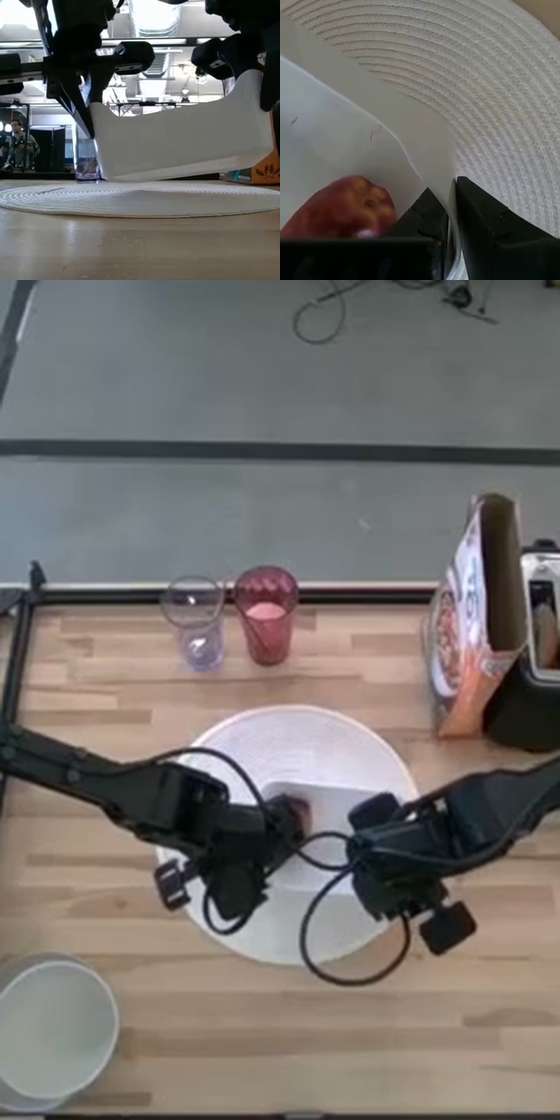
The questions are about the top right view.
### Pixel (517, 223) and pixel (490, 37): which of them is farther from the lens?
pixel (490, 37)

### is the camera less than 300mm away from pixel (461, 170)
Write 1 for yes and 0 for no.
1

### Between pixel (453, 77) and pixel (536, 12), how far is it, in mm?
around 63mm

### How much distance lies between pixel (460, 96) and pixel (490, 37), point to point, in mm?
around 42mm

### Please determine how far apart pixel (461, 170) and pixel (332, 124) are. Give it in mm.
around 92mm

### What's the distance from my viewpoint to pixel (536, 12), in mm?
around 151mm

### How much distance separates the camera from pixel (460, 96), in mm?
around 170mm

